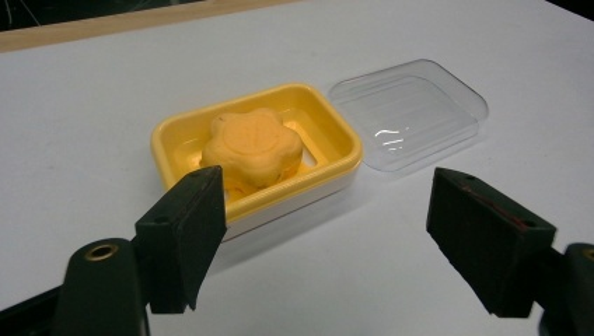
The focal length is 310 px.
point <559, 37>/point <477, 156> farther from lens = Point <559, 37>.
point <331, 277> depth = 187 mm.
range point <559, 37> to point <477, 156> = 296 mm.
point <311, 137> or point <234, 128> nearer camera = Point <234, 128>.
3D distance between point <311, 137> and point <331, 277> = 109 mm.
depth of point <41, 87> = 276 mm.
